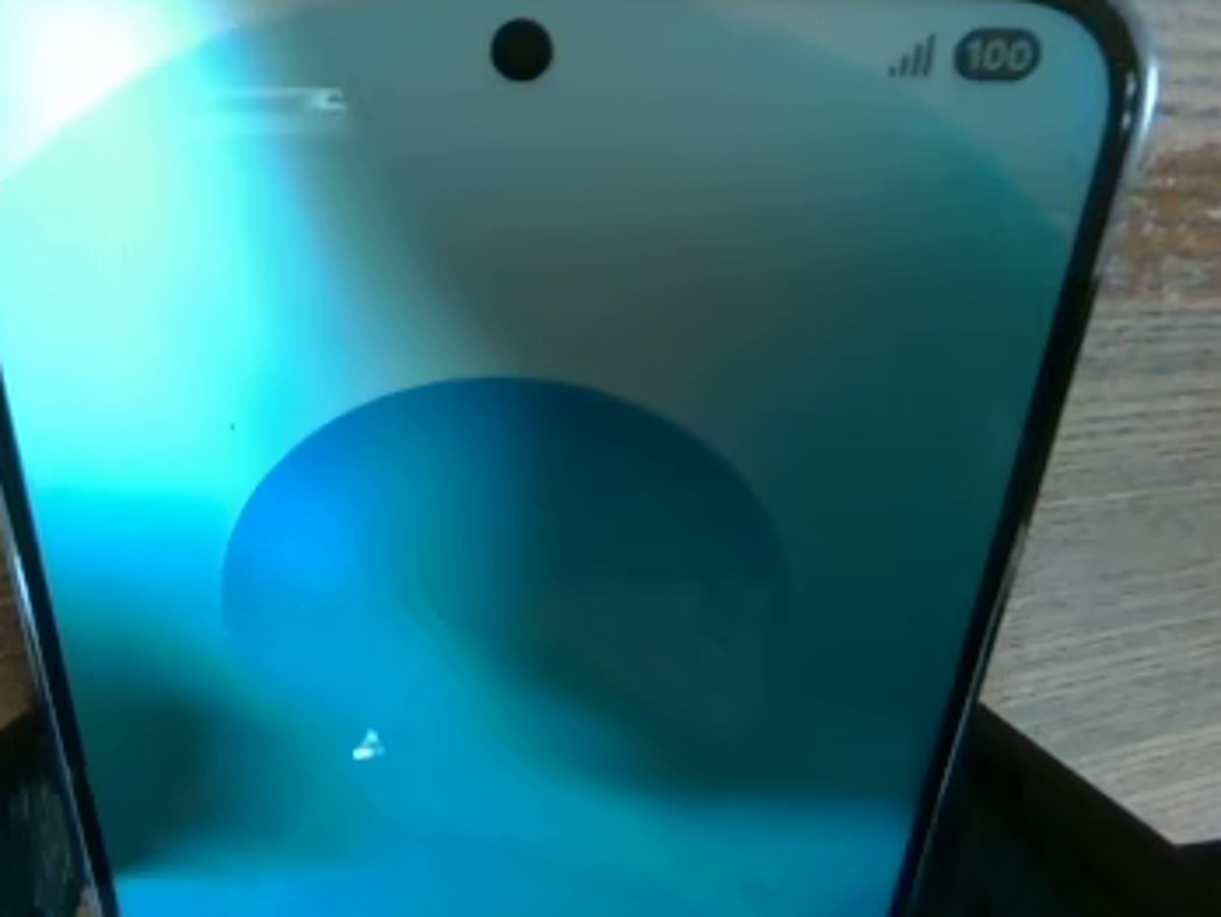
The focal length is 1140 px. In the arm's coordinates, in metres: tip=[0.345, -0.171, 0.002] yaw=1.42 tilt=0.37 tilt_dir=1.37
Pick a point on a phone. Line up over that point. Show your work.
Phone: at (519, 260)
Going straight down, the gripper lands at: (497, 764)
Gap right in the picture ≈ -0.002 m
Gap up in the picture ≈ 0.049 m
Picture right, in the arm's axes = (cos(yaw), sin(yaw)) = (cos(1.42), sin(1.42)) = (0.150, 0.989)
Picture up, in the arm's axes = (-sin(yaw), cos(yaw)) = (-0.989, 0.150)
Move = gap right × picture right + gap up × picture up = -0.002 × (0.150, 0.989) + 0.049 × (-0.989, 0.150) = (-0.049, 0.005) m
Goal = tip + move = (0.345, -0.171) + (-0.049, 0.005) = (0.296, -0.166) m
Length of the move = √((-0.049)² + 0.005²) = 0.049 m
Lined up before the move (within 0.02 m)? 0.049 ≥ 0.02, so no
